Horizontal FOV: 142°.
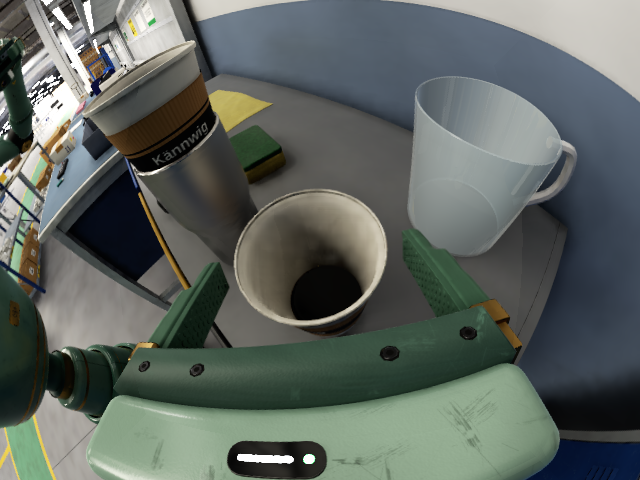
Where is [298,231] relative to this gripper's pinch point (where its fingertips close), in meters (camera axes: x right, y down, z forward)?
(-0.011, -0.019, 0.043)

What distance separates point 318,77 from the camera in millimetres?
421

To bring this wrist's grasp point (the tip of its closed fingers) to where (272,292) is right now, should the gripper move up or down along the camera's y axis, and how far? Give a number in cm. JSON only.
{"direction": "down", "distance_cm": 2.6}

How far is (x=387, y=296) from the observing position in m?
0.24

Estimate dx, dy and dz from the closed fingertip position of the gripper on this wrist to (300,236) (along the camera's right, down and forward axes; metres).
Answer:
(-0.009, -0.015, 0.048)

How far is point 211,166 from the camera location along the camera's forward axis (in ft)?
0.55

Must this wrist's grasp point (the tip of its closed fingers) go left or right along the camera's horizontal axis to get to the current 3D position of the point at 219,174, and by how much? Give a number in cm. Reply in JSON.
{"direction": "left", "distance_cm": 6.9}

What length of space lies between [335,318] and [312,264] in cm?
11.1

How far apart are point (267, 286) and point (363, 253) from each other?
0.07 meters

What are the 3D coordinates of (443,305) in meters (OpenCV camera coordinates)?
(0.050, 0.026, 0.093)

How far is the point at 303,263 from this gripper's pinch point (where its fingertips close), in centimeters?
7.3

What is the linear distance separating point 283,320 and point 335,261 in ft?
0.35

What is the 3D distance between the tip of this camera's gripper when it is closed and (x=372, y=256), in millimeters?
43

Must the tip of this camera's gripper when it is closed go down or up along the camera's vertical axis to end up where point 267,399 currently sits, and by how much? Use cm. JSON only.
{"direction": "down", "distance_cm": 2.3}

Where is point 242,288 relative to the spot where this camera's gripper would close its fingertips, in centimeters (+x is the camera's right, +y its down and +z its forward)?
(-3.8, 1.5, -1.3)

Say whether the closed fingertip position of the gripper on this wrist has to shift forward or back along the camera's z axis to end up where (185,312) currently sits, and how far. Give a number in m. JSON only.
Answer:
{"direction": "back", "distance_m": 0.046}

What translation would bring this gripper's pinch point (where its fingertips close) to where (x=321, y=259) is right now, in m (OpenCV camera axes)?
(0.007, 0.005, 0.076)

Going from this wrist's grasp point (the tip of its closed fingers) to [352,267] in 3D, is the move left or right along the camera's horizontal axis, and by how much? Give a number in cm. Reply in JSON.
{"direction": "right", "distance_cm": 3.3}

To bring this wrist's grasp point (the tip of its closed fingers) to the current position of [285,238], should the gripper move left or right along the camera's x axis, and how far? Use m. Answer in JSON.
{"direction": "left", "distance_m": 0.020}

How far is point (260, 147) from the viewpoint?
33.8 centimetres
